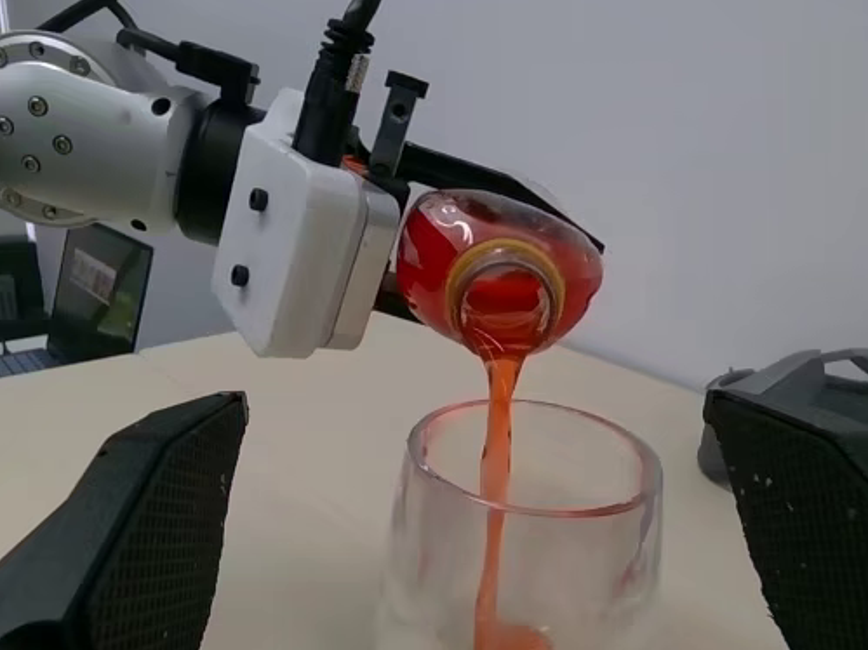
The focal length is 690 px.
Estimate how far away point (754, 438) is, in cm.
8.9
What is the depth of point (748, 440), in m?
0.090
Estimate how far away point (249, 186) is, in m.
0.184
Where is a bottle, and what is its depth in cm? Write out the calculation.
Position in the image: (496, 273)
Opposite edges: (406, 223), (578, 321)
Size in pixels = √((578 − 406)² + (321 − 223)²) = 198 px
True size ≈ 5.3 cm
Distance = focal length × true size ÷ size in pixels = 690 × 5.3 ÷ 198 = 18.5 cm
